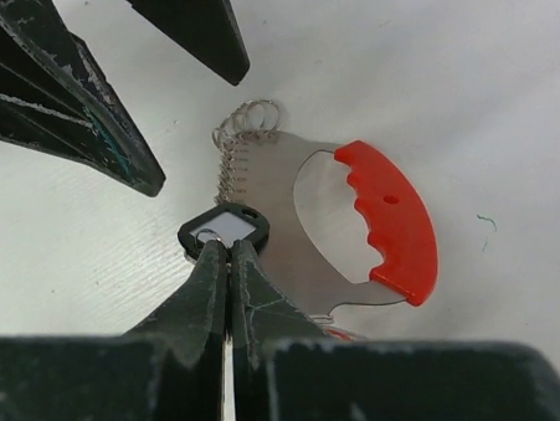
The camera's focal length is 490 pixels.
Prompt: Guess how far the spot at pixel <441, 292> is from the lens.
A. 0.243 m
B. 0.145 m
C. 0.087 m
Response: A

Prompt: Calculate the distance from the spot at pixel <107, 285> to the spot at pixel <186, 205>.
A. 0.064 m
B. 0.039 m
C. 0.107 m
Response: A

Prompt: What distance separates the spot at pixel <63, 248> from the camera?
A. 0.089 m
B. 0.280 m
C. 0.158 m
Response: B

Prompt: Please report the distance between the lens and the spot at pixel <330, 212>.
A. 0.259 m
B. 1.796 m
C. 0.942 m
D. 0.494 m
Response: A

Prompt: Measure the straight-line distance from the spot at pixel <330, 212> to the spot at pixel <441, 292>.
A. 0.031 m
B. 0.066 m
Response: B

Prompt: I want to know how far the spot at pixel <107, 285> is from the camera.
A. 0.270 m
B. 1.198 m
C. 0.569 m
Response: A

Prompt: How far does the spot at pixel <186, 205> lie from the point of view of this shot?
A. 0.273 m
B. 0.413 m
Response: A

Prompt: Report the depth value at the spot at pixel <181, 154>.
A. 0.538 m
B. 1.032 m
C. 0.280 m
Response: C

